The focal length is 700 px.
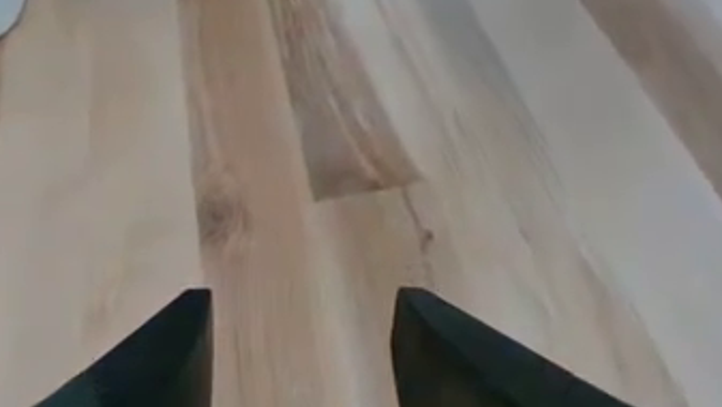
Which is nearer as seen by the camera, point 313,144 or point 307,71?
point 313,144

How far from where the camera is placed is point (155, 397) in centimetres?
6.7

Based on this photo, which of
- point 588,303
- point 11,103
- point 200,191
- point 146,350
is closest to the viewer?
point 146,350

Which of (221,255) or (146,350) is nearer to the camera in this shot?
(146,350)

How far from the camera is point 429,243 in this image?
0.802 feet

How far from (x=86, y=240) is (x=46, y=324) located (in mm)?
36

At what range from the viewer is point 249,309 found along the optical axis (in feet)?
0.755

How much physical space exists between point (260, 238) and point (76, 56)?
0.488 feet

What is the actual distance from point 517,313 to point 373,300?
0.144 ft

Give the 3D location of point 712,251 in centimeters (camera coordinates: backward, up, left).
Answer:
(-23.8, -1.5, -10.8)

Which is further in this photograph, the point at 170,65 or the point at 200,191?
the point at 170,65

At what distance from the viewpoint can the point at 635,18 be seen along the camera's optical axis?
12.22 inches

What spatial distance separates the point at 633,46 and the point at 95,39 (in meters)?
0.239

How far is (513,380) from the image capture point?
0.253 feet

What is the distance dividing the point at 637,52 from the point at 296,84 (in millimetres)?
136

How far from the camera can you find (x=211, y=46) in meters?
0.317

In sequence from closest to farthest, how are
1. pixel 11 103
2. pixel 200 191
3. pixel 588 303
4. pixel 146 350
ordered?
pixel 146 350 → pixel 588 303 → pixel 200 191 → pixel 11 103

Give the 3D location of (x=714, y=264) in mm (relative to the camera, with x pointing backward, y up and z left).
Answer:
(-236, -19, -107)

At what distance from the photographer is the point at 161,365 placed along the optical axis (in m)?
0.075

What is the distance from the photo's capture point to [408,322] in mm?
98

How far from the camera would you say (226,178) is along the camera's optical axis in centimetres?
26.7

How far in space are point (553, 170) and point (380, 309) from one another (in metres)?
0.083

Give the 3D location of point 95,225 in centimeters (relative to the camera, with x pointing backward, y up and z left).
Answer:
(-25.5, -0.9, 10.2)
